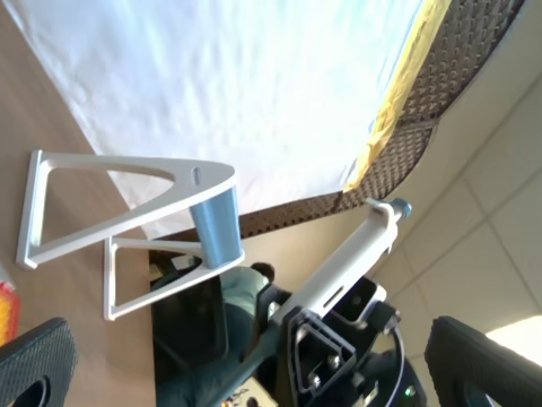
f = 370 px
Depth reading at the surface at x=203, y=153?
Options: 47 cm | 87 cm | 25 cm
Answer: 87 cm
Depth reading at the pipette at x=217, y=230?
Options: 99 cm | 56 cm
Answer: 56 cm
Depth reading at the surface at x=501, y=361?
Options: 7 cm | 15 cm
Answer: 7 cm
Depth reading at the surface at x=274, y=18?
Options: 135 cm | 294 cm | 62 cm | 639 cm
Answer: 62 cm
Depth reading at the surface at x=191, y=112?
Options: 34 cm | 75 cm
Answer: 75 cm
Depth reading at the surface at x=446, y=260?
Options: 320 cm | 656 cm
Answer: 320 cm
